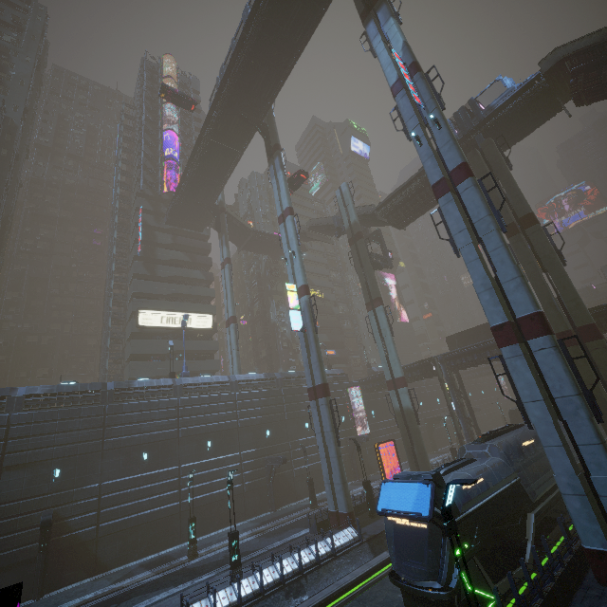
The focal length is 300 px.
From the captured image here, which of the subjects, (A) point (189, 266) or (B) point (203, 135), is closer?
(B) point (203, 135)

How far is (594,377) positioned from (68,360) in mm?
73094

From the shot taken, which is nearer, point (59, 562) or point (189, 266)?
point (59, 562)

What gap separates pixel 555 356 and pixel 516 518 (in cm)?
742

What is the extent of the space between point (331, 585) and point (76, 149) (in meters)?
96.0

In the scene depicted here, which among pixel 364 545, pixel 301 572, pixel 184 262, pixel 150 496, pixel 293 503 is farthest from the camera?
pixel 184 262

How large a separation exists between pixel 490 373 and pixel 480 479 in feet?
176

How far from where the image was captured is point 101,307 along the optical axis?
6316 centimetres

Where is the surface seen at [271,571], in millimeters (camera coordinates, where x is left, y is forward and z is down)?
(1686, 16109, 14222)

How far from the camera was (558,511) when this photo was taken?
15.7 m

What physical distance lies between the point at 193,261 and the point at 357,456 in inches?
1511

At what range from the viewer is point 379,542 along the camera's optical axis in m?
19.6

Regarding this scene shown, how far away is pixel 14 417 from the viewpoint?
22703mm

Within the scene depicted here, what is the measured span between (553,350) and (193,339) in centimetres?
4341

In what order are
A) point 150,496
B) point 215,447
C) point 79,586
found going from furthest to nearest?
point 215,447, point 150,496, point 79,586

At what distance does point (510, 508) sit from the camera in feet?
43.6

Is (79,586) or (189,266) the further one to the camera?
(189,266)

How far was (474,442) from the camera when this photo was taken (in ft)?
53.5

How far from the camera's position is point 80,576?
21.6 meters

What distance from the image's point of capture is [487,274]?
15.5 metres

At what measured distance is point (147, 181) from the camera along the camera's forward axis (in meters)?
48.4

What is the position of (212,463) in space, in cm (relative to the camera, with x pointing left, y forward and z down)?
(873, 2927, 1541)

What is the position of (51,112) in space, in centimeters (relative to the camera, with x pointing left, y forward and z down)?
(6119, 7375, -4644)
